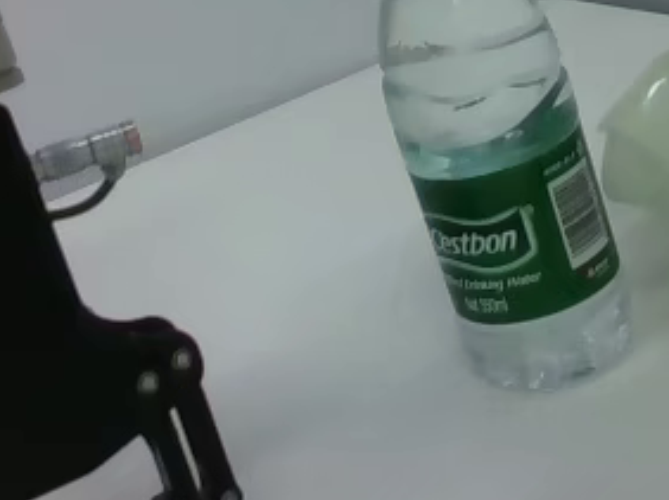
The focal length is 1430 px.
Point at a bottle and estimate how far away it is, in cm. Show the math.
Location: (473, 77)
Edges: (402, 148), (572, 94)
Apparent size = sqrt((572 - 402)^2 + (148 - 94)^2) = 178 px
Physical size ≈ 5.7 cm
Distance = focal length * physical size / apparent size = 1430 * 5.7 / 178 = 45.8 cm
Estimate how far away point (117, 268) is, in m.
0.707
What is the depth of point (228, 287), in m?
0.641
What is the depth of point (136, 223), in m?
0.763
